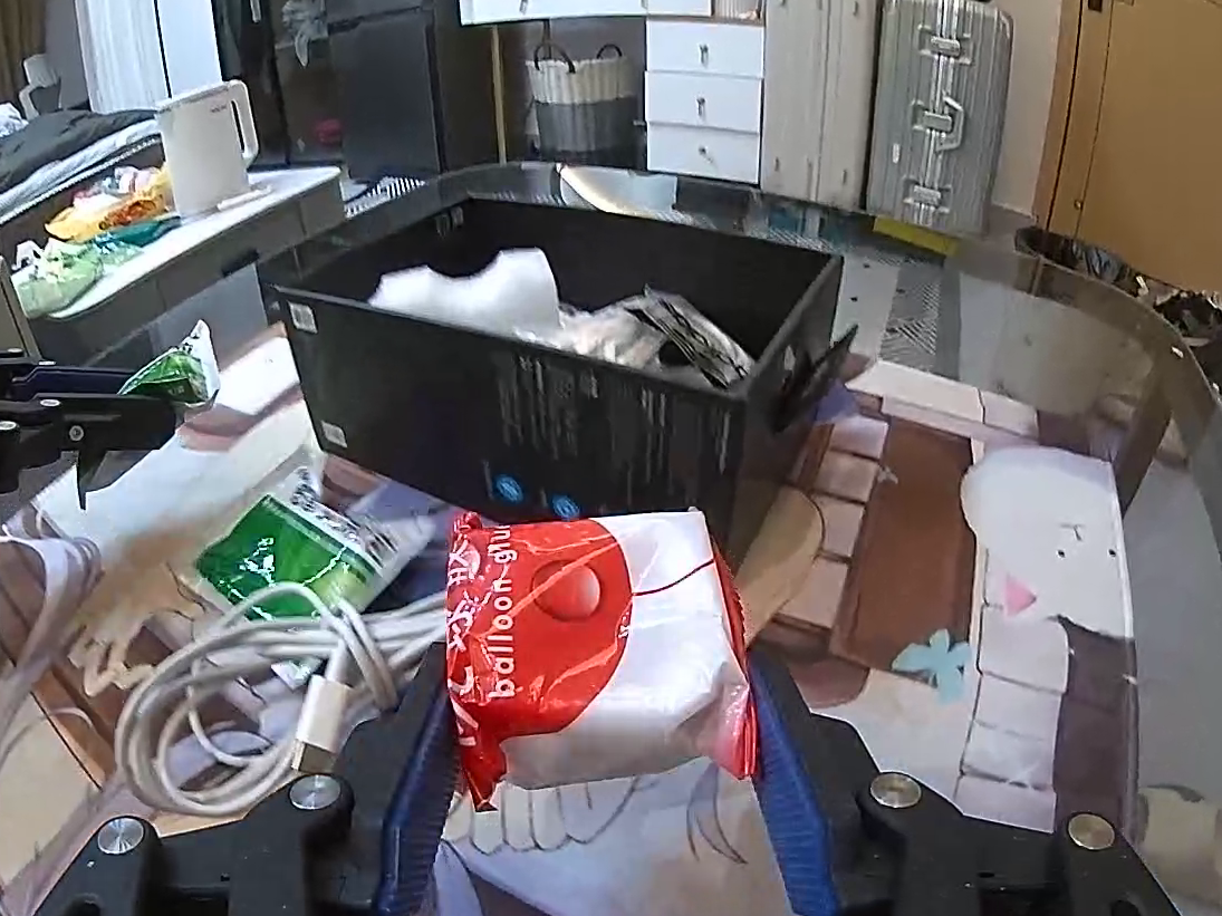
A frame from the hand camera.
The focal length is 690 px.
The packet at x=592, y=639 is staying where it is; to get the box at x=504, y=428 there, must it go farther from the camera or closer to it? Answer: closer
Which way must the kettle move to reach the box at x=504, y=428, left or right? Answer: right
in the frame, does the packet sit left or right of the kettle? Answer: right
Is the width of the packet small enough for fingers that open to 110mm? Answer: yes
When the kettle is moved over to the box at x=504, y=428, does it end up farther from the camera or closer to it? Answer: closer
